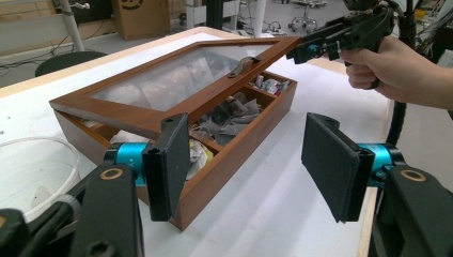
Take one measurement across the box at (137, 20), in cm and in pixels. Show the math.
True span ≈ 57.0 cm
Endpoints: (114, 20), (169, 20)
Span in the image = 169 − 114 = 55 px
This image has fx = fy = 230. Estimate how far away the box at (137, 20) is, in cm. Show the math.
Distance from the camera = focal length × true span / span in the image = 230 × 57.0 / 55 = 238.4 cm
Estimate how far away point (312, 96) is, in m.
0.424
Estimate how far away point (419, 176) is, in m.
0.067
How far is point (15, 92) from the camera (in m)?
0.375
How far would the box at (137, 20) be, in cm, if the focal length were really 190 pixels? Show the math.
Distance from the camera = focal length × true span / span in the image = 190 × 57.0 / 55 = 196.9 cm
